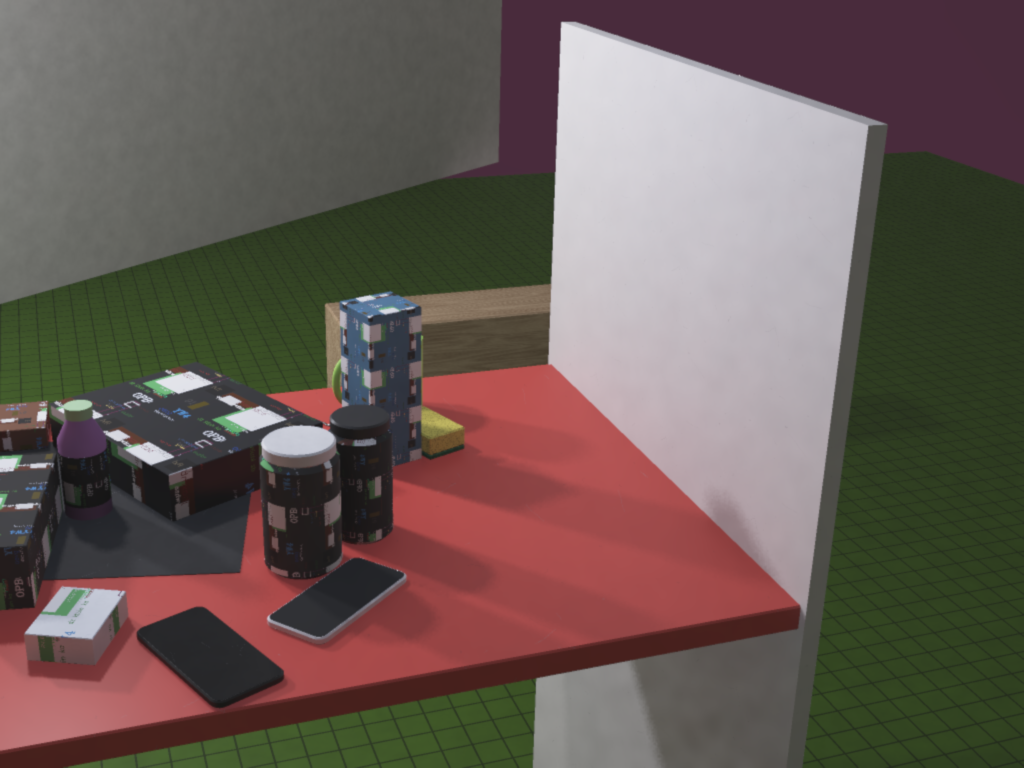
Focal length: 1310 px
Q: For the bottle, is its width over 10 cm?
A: No
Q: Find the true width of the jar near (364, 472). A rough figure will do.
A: Around 6 cm, I'd say.
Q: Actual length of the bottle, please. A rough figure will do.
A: Roughly 14 cm at its longest.
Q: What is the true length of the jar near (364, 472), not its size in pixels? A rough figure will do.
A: Around 15 cm, longest side.
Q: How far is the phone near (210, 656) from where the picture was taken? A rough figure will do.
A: Approximately 121 cm.
